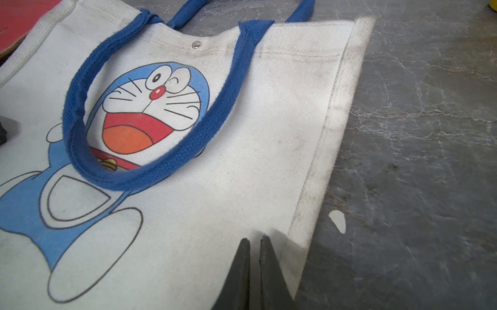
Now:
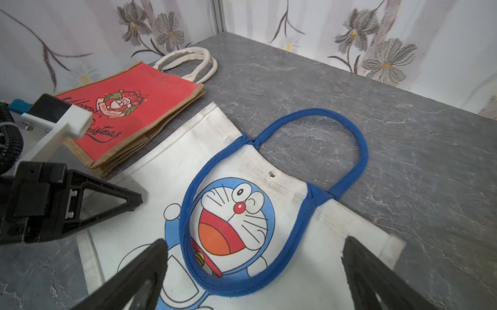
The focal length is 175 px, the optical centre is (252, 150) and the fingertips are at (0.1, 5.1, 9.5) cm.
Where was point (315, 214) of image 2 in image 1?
[256, 53]
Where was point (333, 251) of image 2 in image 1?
[285, 83]
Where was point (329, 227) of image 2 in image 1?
[276, 58]
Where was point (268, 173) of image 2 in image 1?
[192, 45]
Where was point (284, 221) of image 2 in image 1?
[219, 82]
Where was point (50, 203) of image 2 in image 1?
out of view
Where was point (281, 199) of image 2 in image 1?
[211, 61]
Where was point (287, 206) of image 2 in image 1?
[221, 65]
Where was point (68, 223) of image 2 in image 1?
out of view
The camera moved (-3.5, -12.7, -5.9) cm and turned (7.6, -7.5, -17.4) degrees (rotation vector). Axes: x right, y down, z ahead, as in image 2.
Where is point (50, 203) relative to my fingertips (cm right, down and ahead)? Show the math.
In image 1: out of view, so can't triangulate
Depth by eye ≈ 16.9 cm
Right of the camera ≈ -19.6 cm
Down from the camera ≈ 4.8 cm
From the fingertips = (right, down, depth) - fingertips = (-19.6, 4.8, 16.9) - (0.1, 5.1, 9.5) = (-19.7, -0.3, 7.4) cm
Between the fingers? no
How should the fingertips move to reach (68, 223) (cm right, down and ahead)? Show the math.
In image 1: out of view, so can't triangulate
Depth by eye ≈ 17.8 cm
Right of the camera ≈ -18.7 cm
Down from the camera ≈ 6.9 cm
From the fingertips = (right, down, depth) - fingertips = (-18.7, 6.9, 17.8) - (0.1, 5.1, 9.5) = (-18.8, 1.8, 8.3) cm
Between the fingers? no
